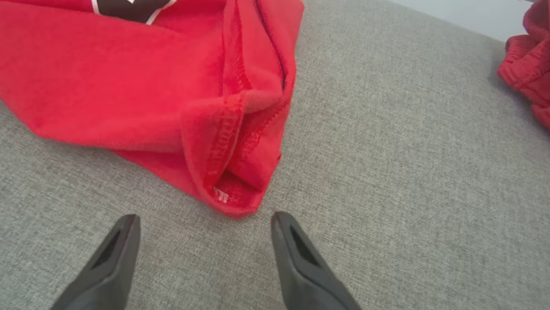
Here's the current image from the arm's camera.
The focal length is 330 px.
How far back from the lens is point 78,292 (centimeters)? Point 78,292 sits about 6.6 centimeters away.
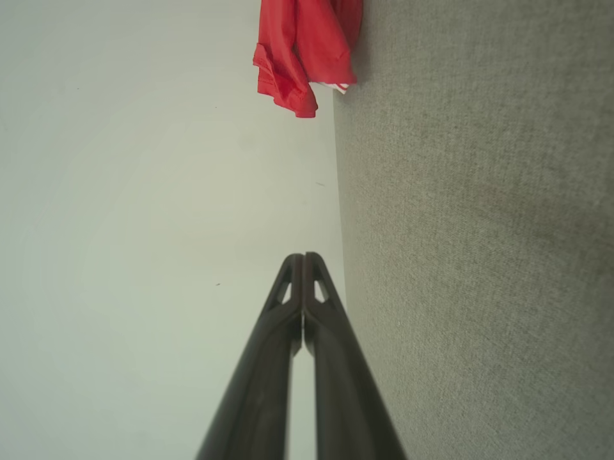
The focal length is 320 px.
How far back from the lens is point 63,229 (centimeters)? Point 63,229 sits about 54.8 centimeters away.
